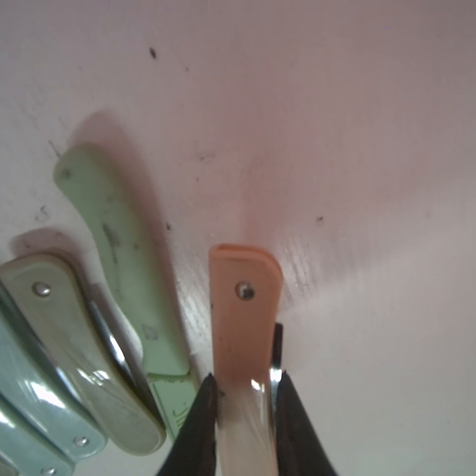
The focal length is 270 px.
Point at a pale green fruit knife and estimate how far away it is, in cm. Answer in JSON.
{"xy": [86, 177], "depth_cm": 7.7}
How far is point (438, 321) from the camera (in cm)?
12.3
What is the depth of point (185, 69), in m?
0.08
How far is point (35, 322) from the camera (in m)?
0.10
